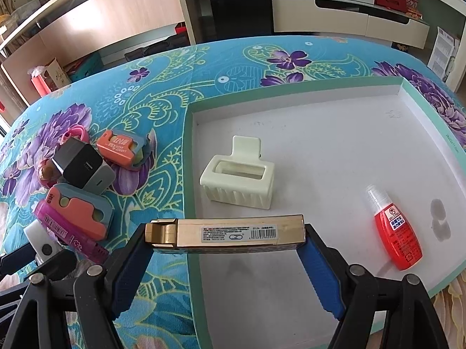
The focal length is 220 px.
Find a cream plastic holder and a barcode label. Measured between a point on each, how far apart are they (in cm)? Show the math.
Cream plastic holder: pixel (239, 179), depth ~ 15.2 cm
Barcode label: pixel (235, 233), depth ~ 10.1 cm
Gap across the image ~ 2.4 cm
Depth gap = 15.2 - 10.1 = 5.1 cm
Straight-line distance = sqrt(gap across the image**2 + depth gap**2) = sqrt(2.4**2 + 5.1**2) = 5.6 cm
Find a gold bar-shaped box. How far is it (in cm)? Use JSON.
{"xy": [260, 233], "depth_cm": 10.0}
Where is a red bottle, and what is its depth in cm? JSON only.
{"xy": [398, 236], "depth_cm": 11.4}
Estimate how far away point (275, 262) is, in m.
0.143
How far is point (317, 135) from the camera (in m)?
0.201
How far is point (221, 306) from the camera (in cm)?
13.1
